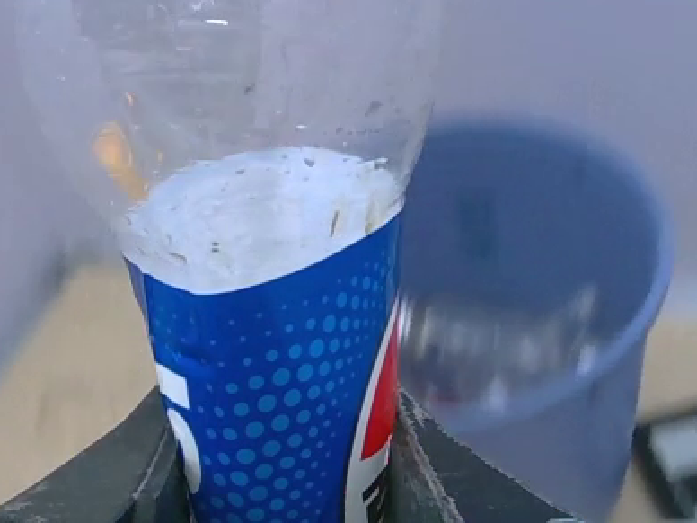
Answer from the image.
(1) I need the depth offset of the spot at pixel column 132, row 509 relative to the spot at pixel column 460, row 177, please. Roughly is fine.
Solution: -19 inches.
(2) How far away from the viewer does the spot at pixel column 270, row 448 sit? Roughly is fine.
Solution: 4 inches.
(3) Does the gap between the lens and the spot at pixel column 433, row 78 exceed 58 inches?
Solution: No.
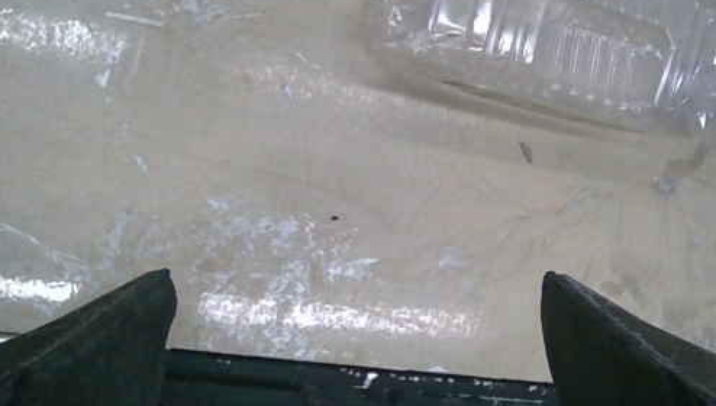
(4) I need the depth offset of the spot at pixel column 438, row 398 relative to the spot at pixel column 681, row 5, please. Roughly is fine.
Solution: 3 inches.
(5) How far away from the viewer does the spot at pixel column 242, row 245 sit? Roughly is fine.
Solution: 13 inches.
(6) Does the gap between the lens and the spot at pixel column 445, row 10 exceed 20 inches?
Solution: No.
